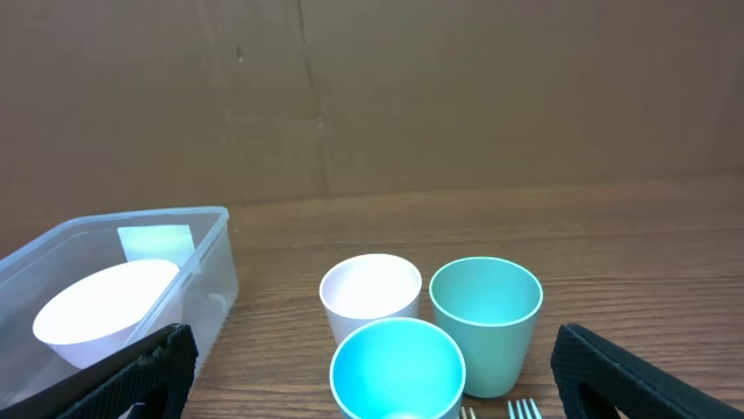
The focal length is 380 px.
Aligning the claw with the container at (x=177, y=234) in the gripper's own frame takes 8.2 in left and 4.8 in down.
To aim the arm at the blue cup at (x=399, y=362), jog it 0.8 in right and 5.0 in down.
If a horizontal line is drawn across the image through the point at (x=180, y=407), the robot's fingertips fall above it.
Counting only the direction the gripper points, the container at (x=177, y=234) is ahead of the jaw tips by 11.1 in.
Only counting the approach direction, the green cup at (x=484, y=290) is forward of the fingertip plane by 7.1 in.
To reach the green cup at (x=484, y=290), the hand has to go right.
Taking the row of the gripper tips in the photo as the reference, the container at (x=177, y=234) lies above it.
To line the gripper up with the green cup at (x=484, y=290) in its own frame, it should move 3.6 in right and 4.6 in down.
